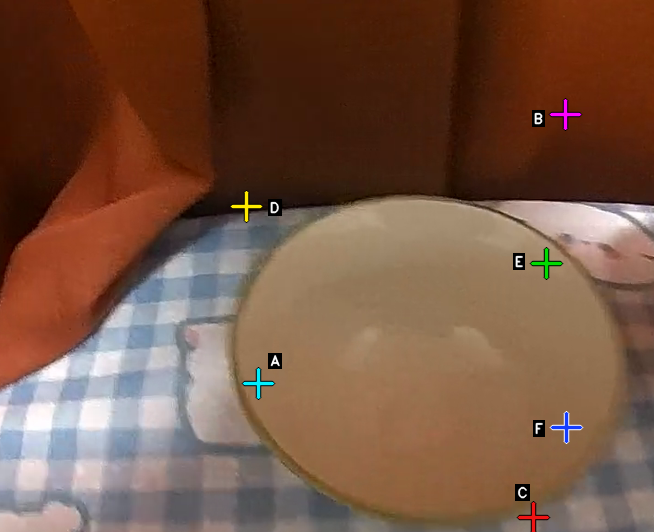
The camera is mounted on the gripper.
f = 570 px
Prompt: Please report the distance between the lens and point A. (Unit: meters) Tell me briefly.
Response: Looks like 0.166 metres.

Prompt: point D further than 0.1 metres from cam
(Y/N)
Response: Y

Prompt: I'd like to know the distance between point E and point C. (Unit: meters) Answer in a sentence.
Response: My estimate is 0.098 metres.

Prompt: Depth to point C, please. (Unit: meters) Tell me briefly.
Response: 0.194 metres.

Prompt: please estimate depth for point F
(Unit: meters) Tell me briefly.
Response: 0.163 metres, roughly.

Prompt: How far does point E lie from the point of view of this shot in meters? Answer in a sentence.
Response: It's roughly 0.196 metres from the lens.

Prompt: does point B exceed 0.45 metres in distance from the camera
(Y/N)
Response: N

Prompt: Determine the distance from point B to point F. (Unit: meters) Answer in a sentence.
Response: The distance is about 0.183 metres.

